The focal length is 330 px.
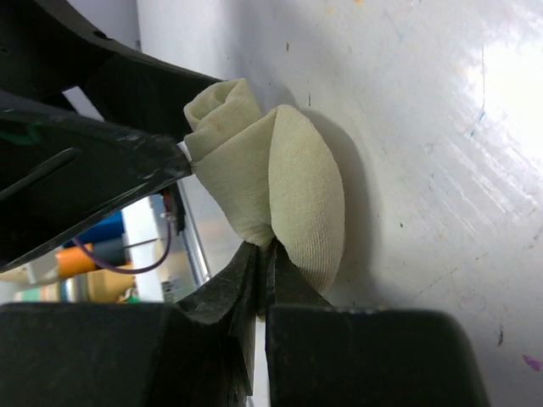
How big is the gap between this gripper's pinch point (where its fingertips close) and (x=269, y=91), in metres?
0.07

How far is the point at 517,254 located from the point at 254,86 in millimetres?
134

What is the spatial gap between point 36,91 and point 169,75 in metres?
0.06

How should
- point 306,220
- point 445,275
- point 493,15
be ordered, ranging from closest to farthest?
point 493,15 → point 445,275 → point 306,220

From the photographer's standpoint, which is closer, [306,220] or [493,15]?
[493,15]

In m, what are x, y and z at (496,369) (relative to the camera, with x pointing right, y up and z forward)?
(0.049, -0.037, 0.074)

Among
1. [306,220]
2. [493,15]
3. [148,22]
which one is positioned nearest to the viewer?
[493,15]

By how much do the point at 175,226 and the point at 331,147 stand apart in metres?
0.40

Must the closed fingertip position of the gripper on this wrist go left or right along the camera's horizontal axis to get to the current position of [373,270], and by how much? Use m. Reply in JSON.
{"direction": "right", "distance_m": 0.036}

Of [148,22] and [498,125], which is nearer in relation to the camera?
[498,125]

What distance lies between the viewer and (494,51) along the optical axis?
0.204 feet

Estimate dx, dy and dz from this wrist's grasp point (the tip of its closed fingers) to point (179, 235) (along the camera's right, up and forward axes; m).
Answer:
(-0.145, -0.032, 0.356)

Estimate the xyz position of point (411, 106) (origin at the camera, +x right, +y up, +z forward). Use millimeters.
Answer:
(33, 24, 82)

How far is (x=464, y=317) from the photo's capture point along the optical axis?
0.258 ft

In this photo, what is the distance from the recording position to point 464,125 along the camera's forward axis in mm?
70

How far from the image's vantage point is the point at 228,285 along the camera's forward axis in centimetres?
8.8

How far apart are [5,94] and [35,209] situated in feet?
0.13

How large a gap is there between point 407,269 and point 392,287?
0.01m

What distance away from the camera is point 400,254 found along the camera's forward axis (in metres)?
0.09

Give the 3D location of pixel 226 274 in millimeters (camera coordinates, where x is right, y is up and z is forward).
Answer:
(-15, -21, 97)

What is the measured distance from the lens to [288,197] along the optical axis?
0.11 metres

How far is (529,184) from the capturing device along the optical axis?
2.40 inches

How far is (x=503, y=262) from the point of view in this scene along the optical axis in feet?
0.22

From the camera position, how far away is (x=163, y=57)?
1.286ft

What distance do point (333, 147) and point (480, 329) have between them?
2.64 inches

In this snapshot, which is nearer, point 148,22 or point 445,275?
point 445,275

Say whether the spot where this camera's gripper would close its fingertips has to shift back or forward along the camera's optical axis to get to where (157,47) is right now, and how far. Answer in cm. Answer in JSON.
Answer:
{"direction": "forward", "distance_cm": 27.0}
